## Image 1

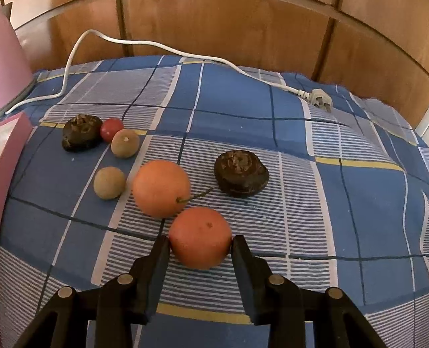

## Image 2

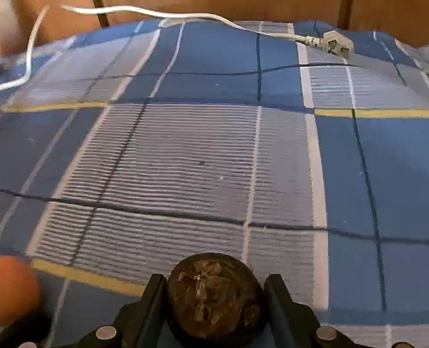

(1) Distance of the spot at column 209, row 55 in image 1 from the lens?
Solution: Around 33.7 cm
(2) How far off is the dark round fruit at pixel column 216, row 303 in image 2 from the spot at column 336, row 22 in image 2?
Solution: Around 41.4 cm
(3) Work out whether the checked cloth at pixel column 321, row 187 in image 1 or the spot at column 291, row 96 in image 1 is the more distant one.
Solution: The spot at column 291, row 96 in image 1
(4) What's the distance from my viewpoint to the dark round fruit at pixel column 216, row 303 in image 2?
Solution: Around 9.1 cm
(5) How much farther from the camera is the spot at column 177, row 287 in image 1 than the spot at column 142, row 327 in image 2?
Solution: 4.1 cm
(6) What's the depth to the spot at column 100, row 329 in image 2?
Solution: Around 6.8 cm
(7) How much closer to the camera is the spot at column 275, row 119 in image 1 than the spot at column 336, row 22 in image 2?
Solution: 11.4 cm
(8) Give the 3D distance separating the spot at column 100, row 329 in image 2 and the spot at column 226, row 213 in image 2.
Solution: Around 9.4 cm
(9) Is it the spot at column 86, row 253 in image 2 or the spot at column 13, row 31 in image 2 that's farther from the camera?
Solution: The spot at column 13, row 31 in image 2
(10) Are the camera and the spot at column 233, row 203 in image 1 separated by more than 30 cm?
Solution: No
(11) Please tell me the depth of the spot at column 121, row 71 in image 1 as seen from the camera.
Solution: Around 28.6 cm
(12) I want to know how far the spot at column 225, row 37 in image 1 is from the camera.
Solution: Around 30.8 cm
